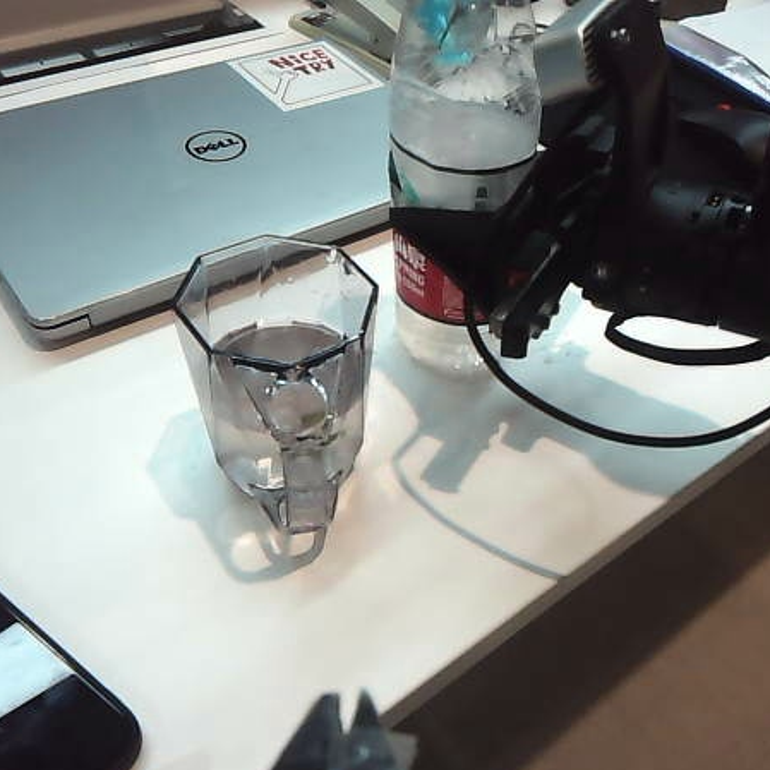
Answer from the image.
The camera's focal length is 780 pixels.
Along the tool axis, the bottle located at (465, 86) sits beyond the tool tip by 27.0 centimetres.
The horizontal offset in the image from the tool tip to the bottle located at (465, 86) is 2.4 centimetres to the right.
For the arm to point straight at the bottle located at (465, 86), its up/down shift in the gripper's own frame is 4.3 centimetres up.
